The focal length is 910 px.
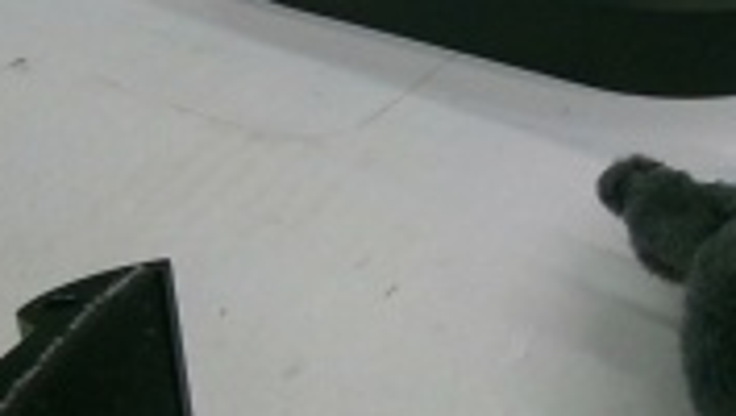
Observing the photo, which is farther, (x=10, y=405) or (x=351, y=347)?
(x=351, y=347)

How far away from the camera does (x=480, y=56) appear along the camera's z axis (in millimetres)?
312

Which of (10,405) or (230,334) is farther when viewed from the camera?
(230,334)

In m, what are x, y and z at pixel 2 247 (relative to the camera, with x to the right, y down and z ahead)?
(-0.105, 0.012, 0.285)

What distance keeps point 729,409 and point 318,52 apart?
0.747ft

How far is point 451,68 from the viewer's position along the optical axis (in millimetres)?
311

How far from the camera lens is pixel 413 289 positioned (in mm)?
230

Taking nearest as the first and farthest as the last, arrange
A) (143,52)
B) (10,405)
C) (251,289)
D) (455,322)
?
(10,405), (455,322), (251,289), (143,52)

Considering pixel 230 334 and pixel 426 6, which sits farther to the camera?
pixel 426 6

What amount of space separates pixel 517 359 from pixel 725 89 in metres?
0.119

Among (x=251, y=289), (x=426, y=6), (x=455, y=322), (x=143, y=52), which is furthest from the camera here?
(x=143, y=52)

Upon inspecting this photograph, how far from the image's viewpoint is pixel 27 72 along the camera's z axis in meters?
0.376

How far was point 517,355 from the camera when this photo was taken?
205 mm

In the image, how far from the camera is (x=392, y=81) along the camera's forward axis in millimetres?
313

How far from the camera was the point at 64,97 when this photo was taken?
35.2 centimetres

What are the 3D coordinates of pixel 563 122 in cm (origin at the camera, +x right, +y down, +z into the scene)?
(6.1, -2.6, 27.3)

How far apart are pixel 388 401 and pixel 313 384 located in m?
0.019

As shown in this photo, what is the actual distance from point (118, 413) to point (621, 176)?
142mm

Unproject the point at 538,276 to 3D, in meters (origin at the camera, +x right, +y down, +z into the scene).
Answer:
(0.043, 0.017, 0.223)

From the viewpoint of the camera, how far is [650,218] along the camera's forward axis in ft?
0.596

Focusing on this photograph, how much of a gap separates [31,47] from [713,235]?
31.1 cm

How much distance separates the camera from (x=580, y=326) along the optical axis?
8.19 inches

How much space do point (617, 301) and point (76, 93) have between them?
0.225 meters
